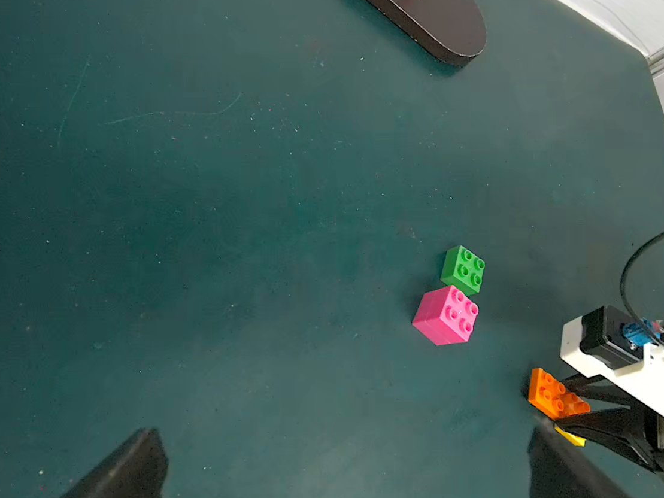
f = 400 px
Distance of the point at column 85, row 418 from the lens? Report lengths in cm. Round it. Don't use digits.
Twenty-three centimetres.
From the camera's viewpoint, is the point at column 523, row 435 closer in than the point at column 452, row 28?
Yes.
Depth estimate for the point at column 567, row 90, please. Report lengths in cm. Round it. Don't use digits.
Fifty-six centimetres.
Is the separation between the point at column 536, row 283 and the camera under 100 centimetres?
Yes.
